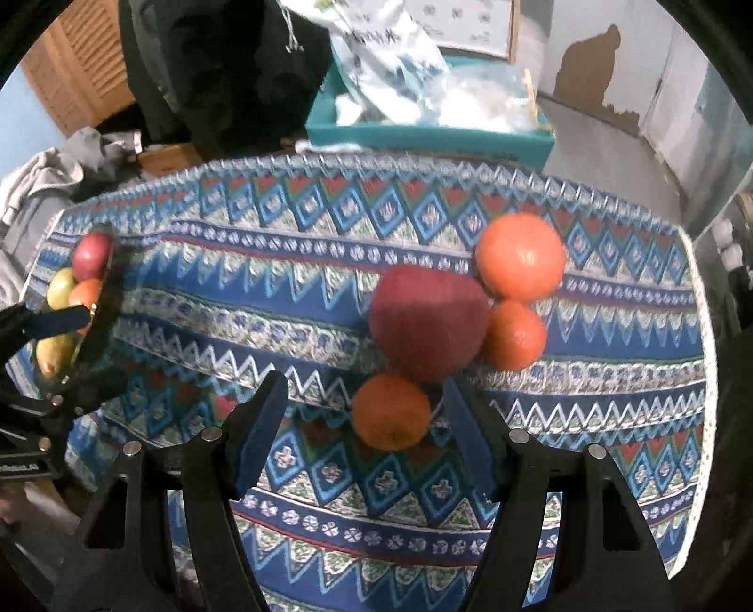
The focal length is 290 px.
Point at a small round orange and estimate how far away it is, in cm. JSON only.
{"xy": [391, 412], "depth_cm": 14.8}
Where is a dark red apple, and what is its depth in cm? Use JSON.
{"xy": [428, 323], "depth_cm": 14.6}
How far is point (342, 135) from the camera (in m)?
0.340
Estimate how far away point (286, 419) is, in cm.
18.7
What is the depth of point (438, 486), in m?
0.158
